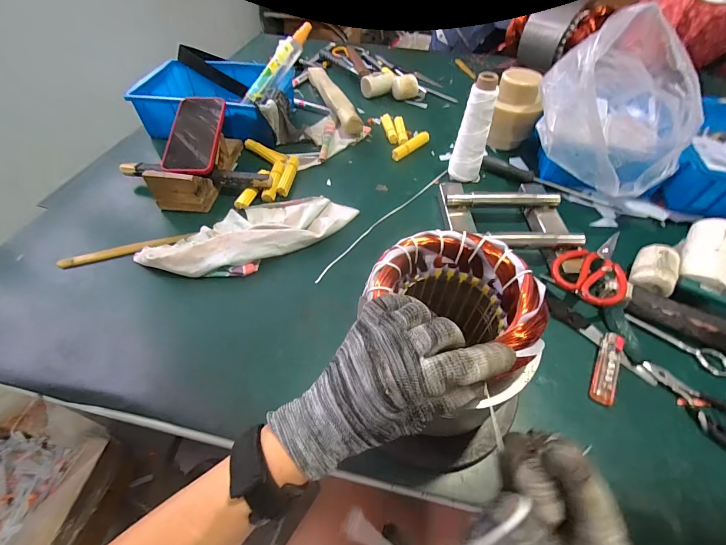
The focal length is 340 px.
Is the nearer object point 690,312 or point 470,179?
point 690,312

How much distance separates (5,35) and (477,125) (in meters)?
1.33

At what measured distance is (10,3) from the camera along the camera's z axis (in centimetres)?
91.9

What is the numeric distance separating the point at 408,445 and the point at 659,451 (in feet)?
0.82

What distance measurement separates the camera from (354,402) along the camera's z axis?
213 mm

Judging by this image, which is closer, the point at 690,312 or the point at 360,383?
the point at 360,383

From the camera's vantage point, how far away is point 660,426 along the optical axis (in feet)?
1.15

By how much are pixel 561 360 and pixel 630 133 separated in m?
0.42

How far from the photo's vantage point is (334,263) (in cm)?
49.3

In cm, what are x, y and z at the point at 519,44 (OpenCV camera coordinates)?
(36.1, -52.7, 77.6)

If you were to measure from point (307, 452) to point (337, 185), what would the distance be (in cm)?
48.1

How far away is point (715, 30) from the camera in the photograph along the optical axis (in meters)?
0.83

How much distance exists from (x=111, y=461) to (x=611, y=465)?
830 mm

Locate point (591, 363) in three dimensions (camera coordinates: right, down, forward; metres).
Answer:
(0.268, 0.107, 0.394)

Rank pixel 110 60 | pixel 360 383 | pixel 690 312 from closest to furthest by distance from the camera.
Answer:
pixel 360 383, pixel 690 312, pixel 110 60

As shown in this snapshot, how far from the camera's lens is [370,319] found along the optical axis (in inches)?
9.12

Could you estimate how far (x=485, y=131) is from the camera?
1.814 feet

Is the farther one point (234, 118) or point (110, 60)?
point (110, 60)

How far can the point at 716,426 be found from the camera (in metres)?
0.35

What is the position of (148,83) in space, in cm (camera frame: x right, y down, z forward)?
(-45.3, -39.8, 71.0)

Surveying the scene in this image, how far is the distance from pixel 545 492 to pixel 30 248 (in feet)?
2.27

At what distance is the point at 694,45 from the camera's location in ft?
2.86

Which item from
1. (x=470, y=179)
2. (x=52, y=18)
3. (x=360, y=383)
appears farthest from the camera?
(x=52, y=18)
